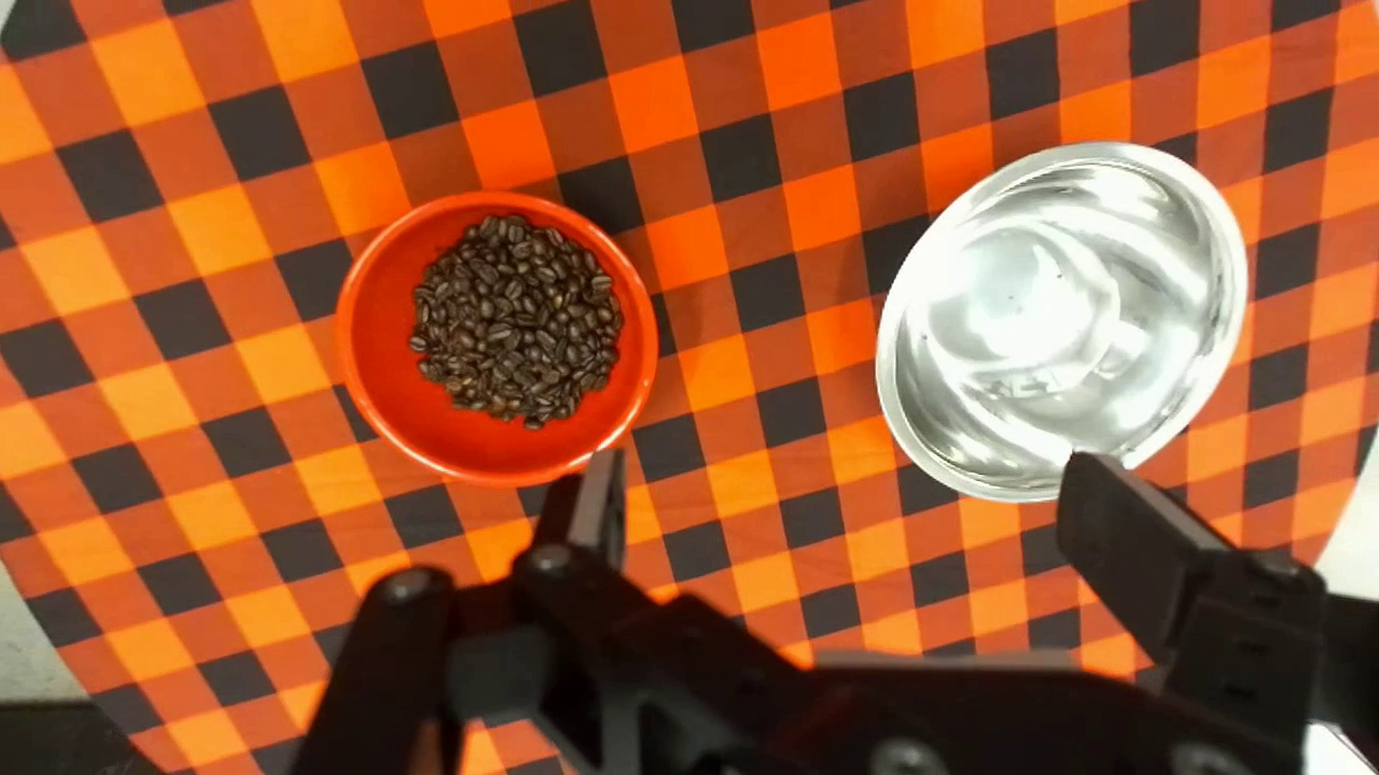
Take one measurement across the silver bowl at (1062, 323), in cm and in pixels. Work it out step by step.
Real size ~ 19.7 cm
Edges: (879, 390), (1243, 248)
Size in pixels = sqrt((1243 - 879)**2 + (390 - 248)**2) = 391 px
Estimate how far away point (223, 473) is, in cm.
48.8
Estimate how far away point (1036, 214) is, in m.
0.444
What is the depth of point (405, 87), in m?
0.413
